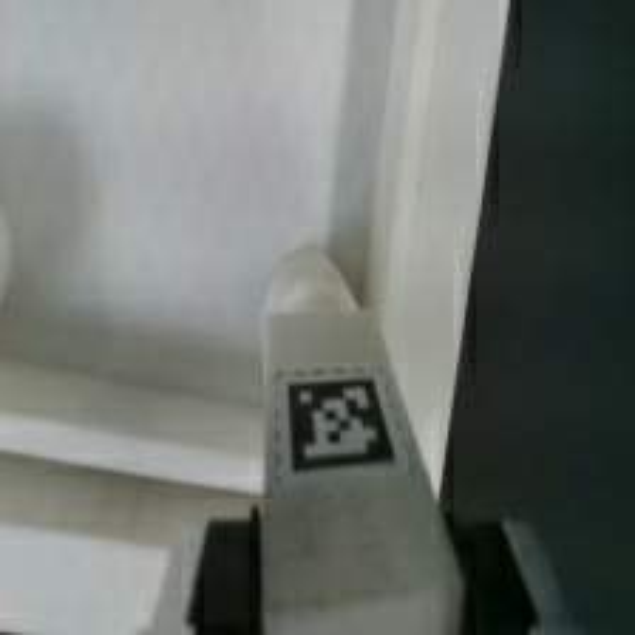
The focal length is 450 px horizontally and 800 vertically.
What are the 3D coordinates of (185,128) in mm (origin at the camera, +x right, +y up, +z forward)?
(-45, 34, 149)

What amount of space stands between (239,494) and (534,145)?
0.427ft

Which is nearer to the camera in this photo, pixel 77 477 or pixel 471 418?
pixel 77 477

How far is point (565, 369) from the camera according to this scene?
0.611 feet

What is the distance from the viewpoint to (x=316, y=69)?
153 millimetres

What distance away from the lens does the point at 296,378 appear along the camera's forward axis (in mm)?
100

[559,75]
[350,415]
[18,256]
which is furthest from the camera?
[559,75]

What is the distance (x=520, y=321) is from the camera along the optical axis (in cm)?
18.0

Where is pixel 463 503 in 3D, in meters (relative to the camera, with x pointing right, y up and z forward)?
(0.059, -0.045, 0.187)

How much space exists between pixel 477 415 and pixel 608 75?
0.290 ft

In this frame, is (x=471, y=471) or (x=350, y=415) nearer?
(x=350, y=415)

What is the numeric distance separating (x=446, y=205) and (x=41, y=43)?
12.8 cm

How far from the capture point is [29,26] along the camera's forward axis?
0.138m

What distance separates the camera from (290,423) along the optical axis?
8.1cm

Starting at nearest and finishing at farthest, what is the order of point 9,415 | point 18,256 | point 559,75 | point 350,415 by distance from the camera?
1. point 350,415
2. point 9,415
3. point 18,256
4. point 559,75

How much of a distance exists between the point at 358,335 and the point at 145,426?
6.8cm

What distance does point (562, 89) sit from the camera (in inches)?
6.68

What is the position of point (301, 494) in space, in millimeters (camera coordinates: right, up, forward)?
(-3, -16, 70)

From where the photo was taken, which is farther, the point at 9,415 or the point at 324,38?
the point at 324,38

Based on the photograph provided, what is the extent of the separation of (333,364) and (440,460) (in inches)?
2.44

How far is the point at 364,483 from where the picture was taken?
0.071 meters

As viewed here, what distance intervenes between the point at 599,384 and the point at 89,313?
20.0 cm

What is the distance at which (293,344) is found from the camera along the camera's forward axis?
10.9 cm
